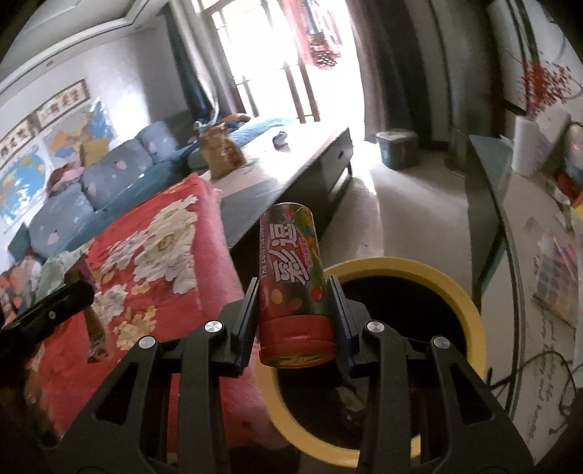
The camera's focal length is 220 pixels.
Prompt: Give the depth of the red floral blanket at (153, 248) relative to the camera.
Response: The camera's distance to the red floral blanket at (153, 248) comes out to 37.9 cm.

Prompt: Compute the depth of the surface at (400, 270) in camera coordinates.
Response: The surface at (400, 270) lies at roughly 27.9 cm from the camera.

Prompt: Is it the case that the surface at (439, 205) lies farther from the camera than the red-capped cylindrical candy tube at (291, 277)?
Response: Yes.

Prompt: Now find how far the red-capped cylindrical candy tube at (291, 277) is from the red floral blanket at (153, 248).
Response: The estimated distance from the red-capped cylindrical candy tube at (291, 277) to the red floral blanket at (153, 248) is 38.8 cm.

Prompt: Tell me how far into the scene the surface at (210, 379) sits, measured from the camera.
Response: Relative to the camera, the surface at (210, 379) sits at a depth of 5.3 cm.

